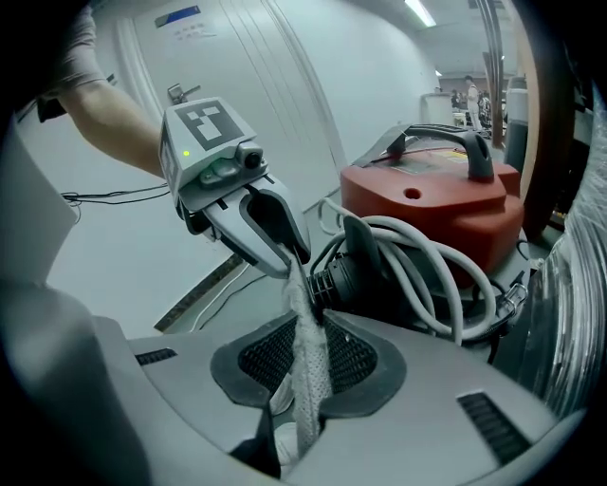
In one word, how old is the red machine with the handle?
Unknown
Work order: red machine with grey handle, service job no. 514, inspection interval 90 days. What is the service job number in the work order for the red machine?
The service job number is 514.
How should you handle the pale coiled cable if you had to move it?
Lift the coils together gently, without yanking or sharply bending them, and check that nothing is snagged.
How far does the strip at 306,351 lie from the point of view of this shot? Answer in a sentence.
I'd say 10 centimeters.
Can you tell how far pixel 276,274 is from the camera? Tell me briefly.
Close to 13 centimeters.
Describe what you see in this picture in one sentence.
Next to a white door, a person's arm reaches in with a second gripper that carries a black-and-white square marker and pinches a whitish piece of fabric, which my own gripper also seems to be holding, while a red machine with a grey handle and a coiled pale cable sit behind it.
